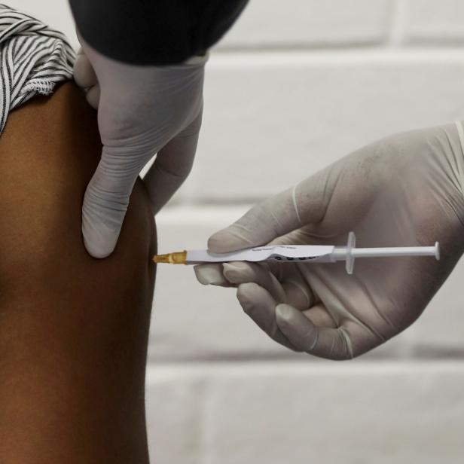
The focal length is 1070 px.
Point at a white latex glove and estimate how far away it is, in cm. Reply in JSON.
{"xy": [136, 135], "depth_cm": 50.0}
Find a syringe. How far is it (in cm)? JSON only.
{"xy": [297, 254], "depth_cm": 55.7}
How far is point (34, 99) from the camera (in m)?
0.52
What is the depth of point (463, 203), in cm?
60.9
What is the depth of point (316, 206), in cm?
62.7
